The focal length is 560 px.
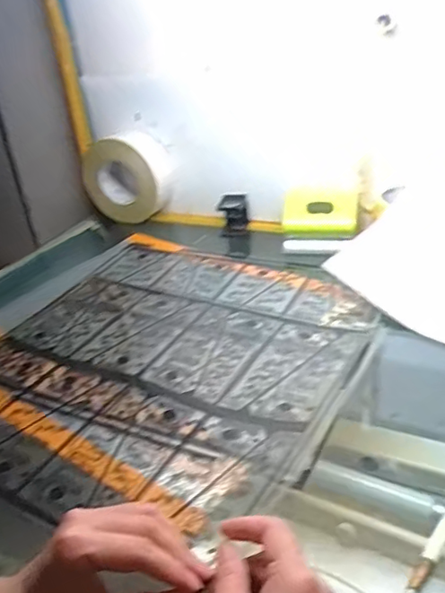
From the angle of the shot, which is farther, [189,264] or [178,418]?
[189,264]

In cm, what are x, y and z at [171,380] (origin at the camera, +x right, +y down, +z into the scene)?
(-5.3, 8.8, 58.4)

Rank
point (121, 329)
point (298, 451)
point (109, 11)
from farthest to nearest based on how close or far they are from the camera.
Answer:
point (109, 11) → point (121, 329) → point (298, 451)

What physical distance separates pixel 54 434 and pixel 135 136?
59.7cm

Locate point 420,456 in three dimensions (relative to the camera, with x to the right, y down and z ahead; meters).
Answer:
(0.224, 0.181, 0.635)

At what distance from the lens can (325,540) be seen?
58.0cm

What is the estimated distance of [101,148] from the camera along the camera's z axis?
0.98 metres

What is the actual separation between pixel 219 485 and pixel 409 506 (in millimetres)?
224

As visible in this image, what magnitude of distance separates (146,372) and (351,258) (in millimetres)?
299

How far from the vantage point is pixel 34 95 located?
1170 mm

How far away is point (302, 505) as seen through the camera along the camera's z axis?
0.59 m

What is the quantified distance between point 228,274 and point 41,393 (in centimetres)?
30.6

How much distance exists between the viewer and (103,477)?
1.549 ft

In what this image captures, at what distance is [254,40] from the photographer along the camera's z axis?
816mm

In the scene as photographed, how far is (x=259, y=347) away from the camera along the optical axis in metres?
0.62

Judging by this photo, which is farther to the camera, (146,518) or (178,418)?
(178,418)

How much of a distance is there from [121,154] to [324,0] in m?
0.40

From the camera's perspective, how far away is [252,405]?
0.53m

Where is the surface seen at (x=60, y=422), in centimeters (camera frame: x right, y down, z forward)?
(-15.8, 12.3, 54.5)

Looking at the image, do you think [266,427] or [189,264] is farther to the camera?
[189,264]

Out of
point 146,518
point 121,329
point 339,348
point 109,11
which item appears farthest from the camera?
point 109,11

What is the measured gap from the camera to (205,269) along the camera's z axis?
0.80 m

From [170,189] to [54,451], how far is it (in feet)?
1.95
